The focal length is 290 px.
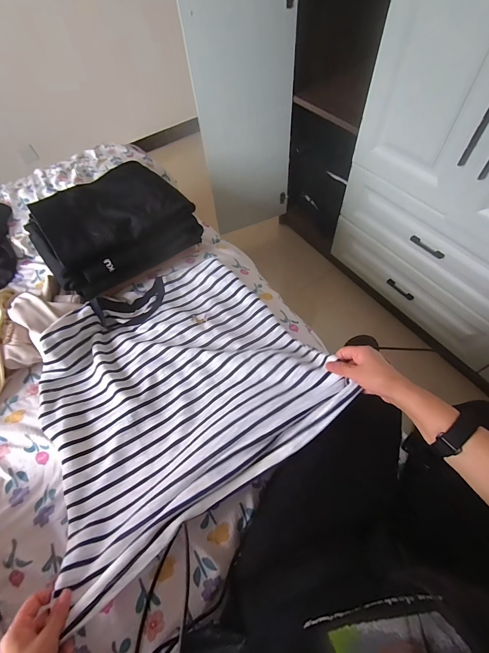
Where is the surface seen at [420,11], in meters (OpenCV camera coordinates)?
(0.385, -0.686, 0.641)

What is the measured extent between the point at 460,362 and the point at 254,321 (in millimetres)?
911

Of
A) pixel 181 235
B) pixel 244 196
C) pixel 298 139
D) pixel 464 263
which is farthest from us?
pixel 244 196

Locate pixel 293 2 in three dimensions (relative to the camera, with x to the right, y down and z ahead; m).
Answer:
(0.147, -0.970, 0.882)

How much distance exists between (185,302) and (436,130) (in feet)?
2.48

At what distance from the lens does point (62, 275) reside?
59.2 centimetres

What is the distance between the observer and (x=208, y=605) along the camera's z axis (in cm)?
42.9

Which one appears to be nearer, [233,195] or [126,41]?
[233,195]

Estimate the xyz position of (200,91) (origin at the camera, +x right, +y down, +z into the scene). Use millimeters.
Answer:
(-147, -777, 973)

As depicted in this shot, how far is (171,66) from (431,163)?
1793mm

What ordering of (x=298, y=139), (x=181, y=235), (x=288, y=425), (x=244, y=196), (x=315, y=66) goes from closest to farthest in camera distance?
1. (x=288, y=425)
2. (x=181, y=235)
3. (x=315, y=66)
4. (x=298, y=139)
5. (x=244, y=196)

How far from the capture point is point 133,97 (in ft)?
6.34

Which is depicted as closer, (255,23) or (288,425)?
(288,425)

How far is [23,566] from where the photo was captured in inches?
17.63

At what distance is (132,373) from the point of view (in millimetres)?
592

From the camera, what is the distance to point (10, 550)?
46.1cm

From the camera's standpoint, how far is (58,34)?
1699 mm

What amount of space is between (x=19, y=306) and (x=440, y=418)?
74.9 cm

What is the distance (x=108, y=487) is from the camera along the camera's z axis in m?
0.50

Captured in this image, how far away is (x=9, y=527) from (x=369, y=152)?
1252 millimetres

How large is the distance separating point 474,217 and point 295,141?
771 millimetres

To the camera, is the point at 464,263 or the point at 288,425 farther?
the point at 464,263

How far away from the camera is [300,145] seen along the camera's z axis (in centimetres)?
122.1
